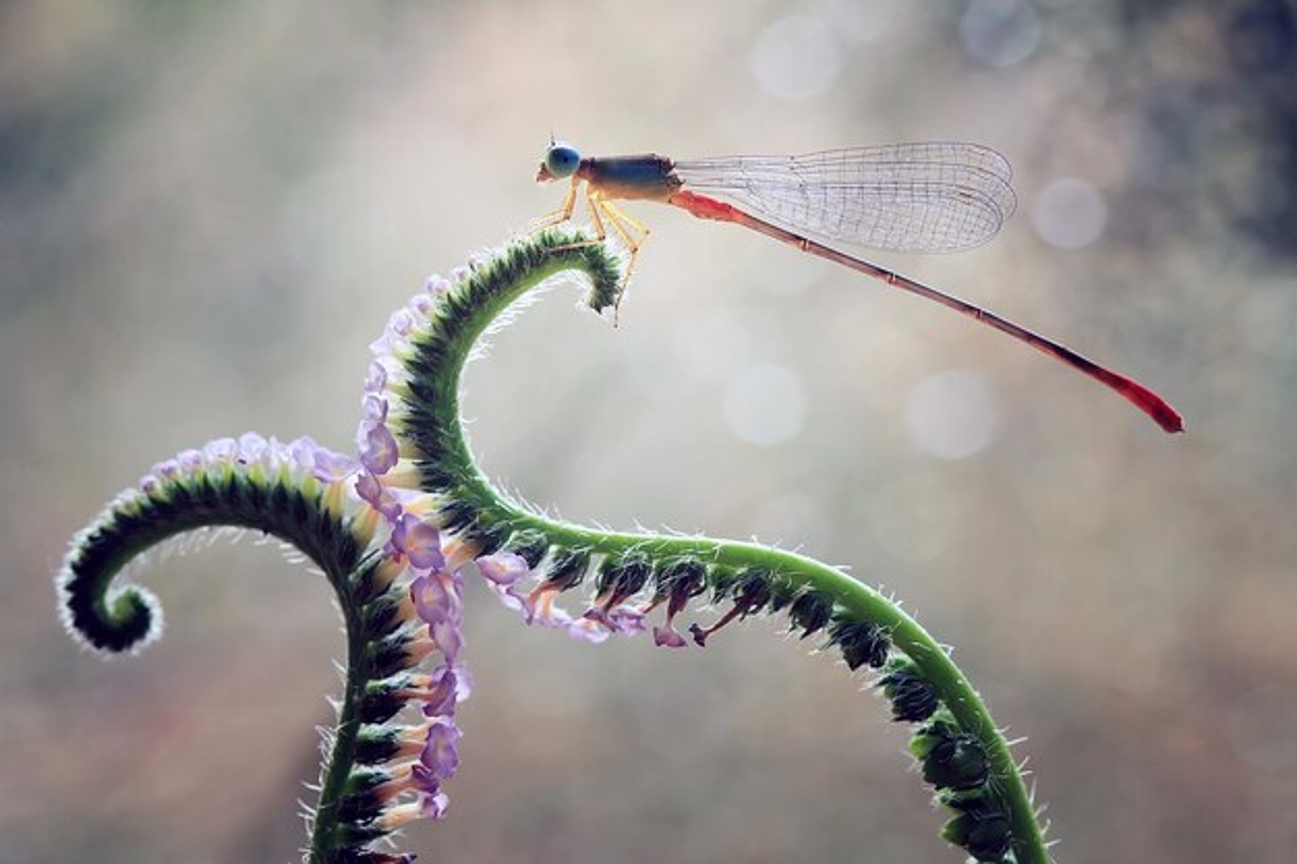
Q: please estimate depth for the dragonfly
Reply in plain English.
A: I'd say 9.1 cm.
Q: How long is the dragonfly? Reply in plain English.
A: It measures roughly 3.3 cm.
